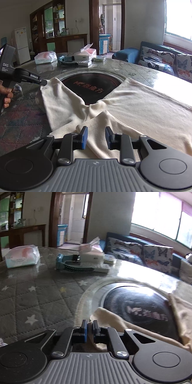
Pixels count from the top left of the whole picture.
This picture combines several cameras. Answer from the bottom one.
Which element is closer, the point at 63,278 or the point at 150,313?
the point at 150,313

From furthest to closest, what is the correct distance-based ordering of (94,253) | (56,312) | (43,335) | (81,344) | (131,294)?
1. (94,253)
2. (131,294)
3. (56,312)
4. (81,344)
5. (43,335)

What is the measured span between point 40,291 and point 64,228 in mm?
3425

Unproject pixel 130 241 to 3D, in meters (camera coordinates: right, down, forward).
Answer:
(0.610, -0.828, 1.761)

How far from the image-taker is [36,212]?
5.705ft

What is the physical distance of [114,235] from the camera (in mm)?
1775

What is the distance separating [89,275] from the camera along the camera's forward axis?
1.102ft

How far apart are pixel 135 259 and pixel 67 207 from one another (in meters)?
3.515

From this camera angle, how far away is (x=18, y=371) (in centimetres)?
3.1

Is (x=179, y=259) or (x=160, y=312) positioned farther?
(x=179, y=259)

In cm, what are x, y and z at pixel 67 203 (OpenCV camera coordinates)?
(-98.2, -321.6, 313.8)

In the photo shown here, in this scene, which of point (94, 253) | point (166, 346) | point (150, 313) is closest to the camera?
point (166, 346)

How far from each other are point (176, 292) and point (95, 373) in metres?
0.461

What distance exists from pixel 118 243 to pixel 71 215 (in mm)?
3064

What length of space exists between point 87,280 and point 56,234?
2.373m

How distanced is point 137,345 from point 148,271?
1.592 feet

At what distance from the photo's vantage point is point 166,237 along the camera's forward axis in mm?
2133

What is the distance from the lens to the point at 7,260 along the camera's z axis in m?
0.295

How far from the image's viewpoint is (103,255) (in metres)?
0.381

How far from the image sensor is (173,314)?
24.9 centimetres

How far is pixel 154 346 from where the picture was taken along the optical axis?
0.061 metres

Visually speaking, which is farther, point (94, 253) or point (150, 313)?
point (94, 253)

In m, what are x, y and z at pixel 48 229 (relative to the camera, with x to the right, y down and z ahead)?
(-0.986, -1.287, 1.970)
